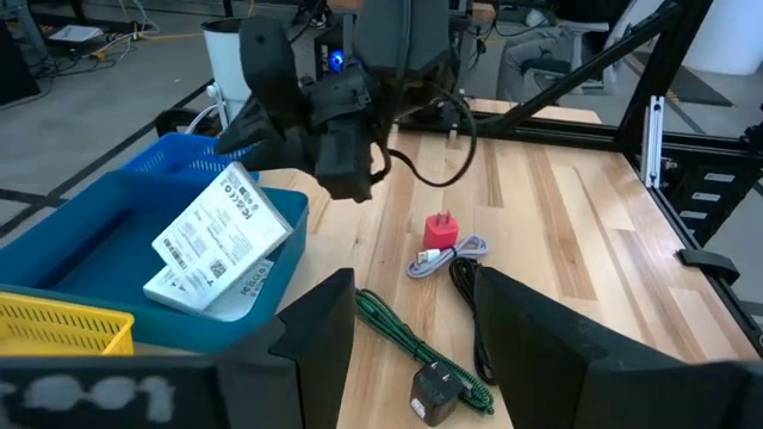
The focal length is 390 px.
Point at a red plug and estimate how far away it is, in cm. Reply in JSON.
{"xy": [441, 230], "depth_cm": 44.8}
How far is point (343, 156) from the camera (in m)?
0.31
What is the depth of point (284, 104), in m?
0.29
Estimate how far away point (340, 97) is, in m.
0.32
